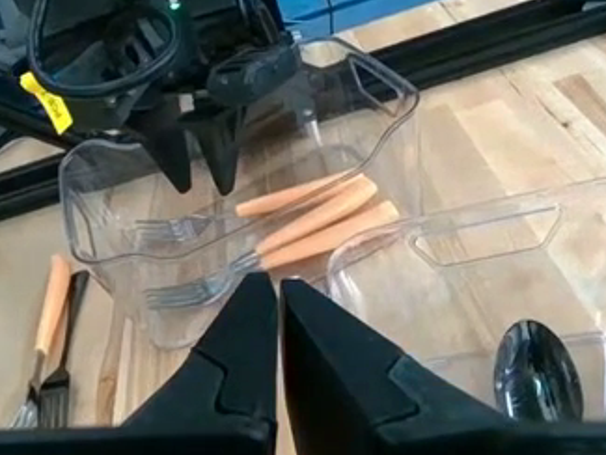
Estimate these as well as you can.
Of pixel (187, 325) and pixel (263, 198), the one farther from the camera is pixel (263, 198).
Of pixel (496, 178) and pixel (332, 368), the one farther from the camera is pixel (496, 178).
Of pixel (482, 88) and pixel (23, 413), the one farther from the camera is pixel (482, 88).
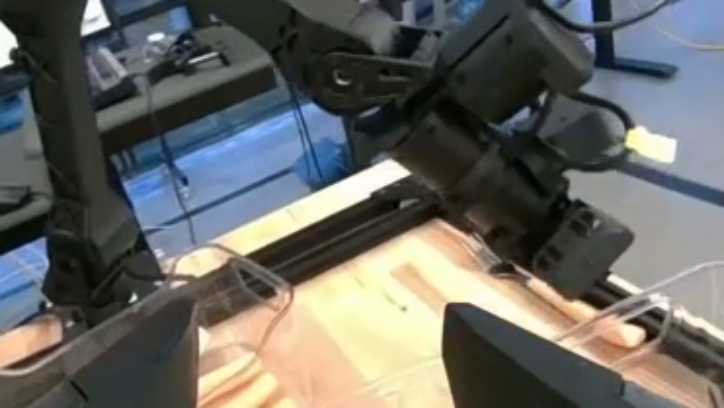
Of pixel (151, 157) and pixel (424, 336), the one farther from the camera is pixel (151, 157).
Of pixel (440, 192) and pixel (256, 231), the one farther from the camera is pixel (256, 231).
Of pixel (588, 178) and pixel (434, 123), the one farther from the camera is pixel (588, 178).
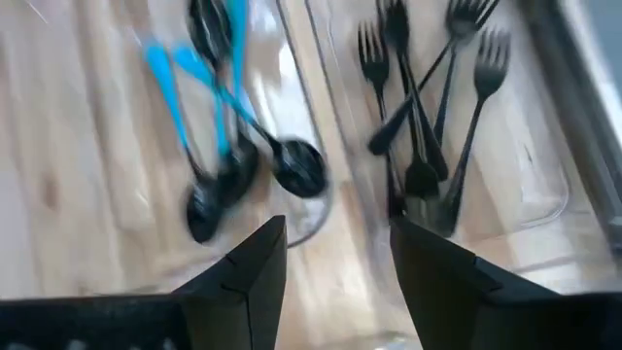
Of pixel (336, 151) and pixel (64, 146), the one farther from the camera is pixel (64, 146).
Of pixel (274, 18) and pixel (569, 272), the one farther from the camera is pixel (274, 18).
